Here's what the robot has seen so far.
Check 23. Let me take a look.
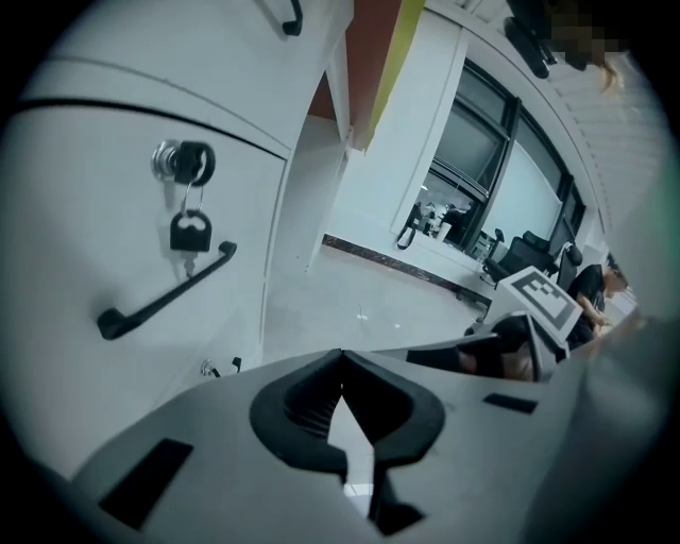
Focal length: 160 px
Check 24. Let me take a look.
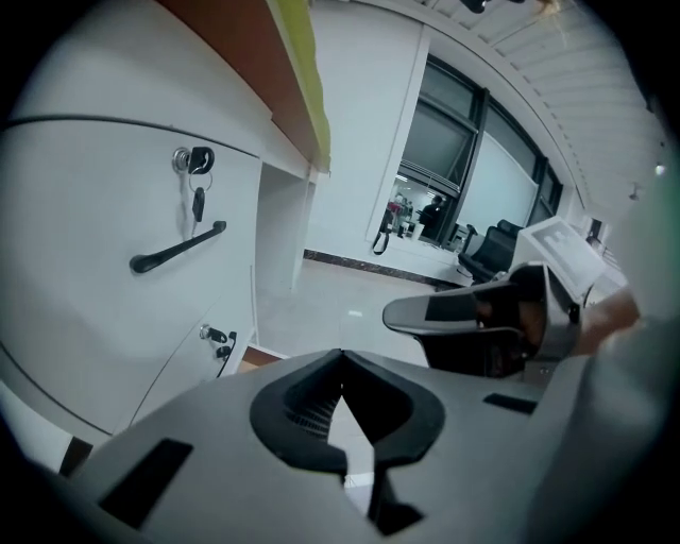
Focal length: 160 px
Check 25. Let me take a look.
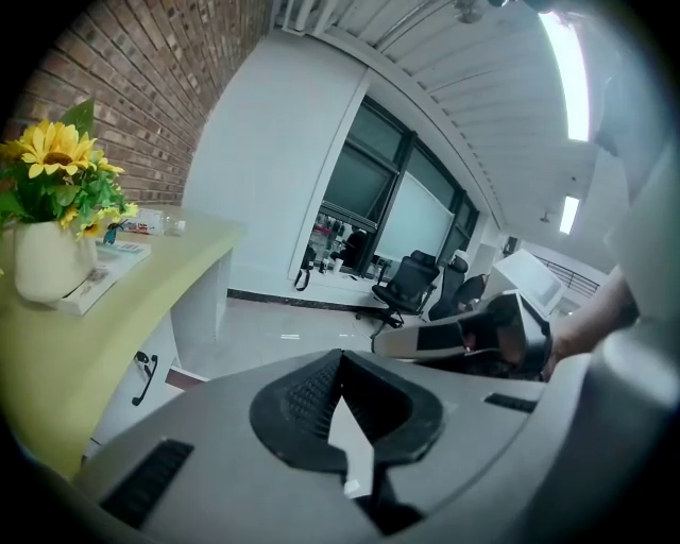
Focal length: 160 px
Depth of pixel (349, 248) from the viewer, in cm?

207.6

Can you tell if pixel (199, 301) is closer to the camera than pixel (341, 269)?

Yes

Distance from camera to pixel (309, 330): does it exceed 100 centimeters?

Yes

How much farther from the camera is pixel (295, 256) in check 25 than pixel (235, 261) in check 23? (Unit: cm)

129.9

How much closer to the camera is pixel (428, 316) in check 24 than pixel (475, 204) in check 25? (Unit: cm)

266.4

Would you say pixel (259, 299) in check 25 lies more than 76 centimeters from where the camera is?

Yes

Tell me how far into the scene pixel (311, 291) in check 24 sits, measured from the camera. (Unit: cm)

102.6

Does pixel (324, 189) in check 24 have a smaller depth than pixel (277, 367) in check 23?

No

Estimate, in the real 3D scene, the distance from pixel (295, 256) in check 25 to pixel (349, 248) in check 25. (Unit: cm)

83.9

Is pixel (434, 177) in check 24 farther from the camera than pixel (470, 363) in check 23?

Yes

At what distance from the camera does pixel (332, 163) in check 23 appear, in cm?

57.9

